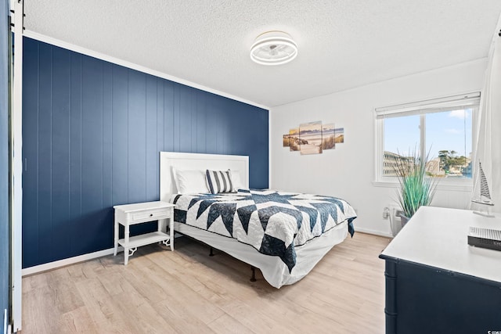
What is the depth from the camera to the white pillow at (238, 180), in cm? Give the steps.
Edge pixels: (235, 170), (239, 189)
Real span parallel to the image plane ≈ 34.5 cm
Span in pixels = √((239 - 235)² + (189 - 170)²) = 19 px
Focal length ≈ 220 px
Distance = focal length × real span / span in pixels = 220 × 34.5 / 19 = 399.5 cm
